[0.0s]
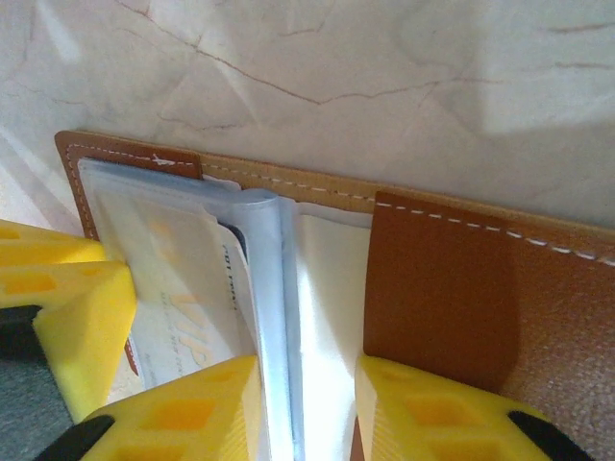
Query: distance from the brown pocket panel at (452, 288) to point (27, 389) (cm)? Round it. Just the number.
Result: 8
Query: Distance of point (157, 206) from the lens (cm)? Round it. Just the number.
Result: 9
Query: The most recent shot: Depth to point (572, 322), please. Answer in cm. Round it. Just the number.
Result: 6
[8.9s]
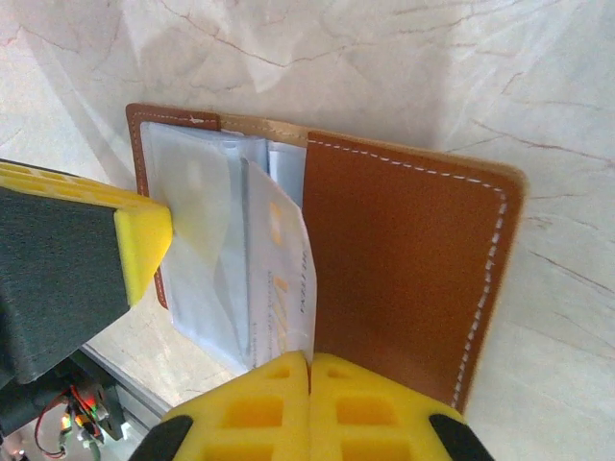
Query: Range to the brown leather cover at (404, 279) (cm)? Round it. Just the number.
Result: 10
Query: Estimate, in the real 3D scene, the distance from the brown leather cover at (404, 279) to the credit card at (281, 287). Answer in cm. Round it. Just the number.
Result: 4
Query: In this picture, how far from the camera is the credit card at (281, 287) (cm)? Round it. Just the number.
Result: 11
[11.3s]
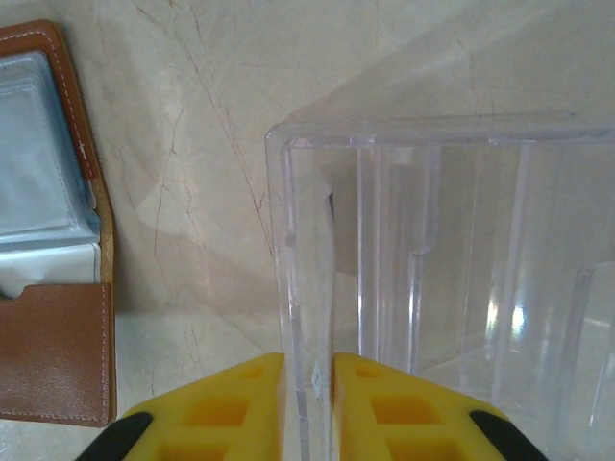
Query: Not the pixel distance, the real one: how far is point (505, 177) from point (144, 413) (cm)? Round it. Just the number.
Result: 12
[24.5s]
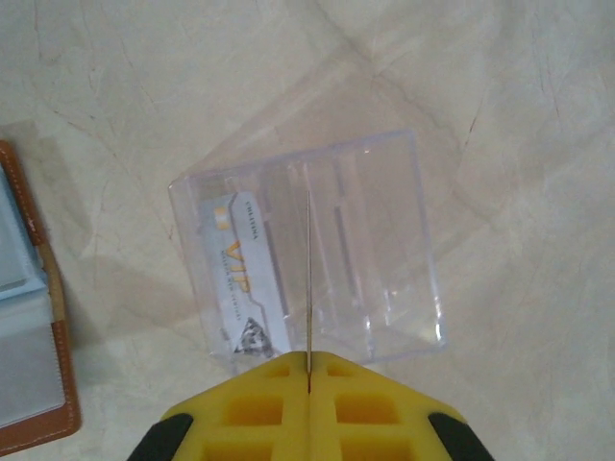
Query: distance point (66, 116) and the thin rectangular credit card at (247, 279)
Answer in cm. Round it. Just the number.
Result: 13
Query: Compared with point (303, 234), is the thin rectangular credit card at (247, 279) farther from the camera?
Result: no
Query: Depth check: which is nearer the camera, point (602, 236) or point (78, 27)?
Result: point (78, 27)
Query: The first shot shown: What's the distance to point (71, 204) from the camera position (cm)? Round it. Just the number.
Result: 13
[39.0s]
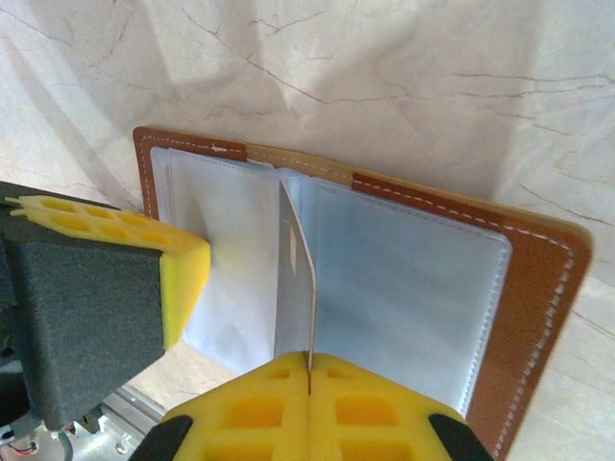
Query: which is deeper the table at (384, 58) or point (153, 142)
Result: point (153, 142)
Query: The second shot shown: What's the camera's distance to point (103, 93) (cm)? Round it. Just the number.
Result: 18
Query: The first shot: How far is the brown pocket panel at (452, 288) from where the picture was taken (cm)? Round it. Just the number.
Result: 7
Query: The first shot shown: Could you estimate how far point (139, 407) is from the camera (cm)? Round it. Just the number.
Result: 7
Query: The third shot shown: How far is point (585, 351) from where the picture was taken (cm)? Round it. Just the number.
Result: 13
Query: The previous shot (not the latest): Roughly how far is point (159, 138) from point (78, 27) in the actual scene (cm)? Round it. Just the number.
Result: 7
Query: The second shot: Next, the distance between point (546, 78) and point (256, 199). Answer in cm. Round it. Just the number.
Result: 8
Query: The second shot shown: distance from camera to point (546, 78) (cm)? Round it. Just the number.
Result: 8
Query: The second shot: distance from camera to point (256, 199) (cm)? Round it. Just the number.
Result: 12
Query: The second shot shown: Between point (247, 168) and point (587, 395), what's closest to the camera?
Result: point (587, 395)
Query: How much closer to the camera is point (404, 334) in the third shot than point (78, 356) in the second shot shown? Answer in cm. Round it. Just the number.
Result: 19
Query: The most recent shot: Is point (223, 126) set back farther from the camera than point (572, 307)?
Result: yes
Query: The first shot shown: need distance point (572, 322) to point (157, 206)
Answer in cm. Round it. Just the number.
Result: 9
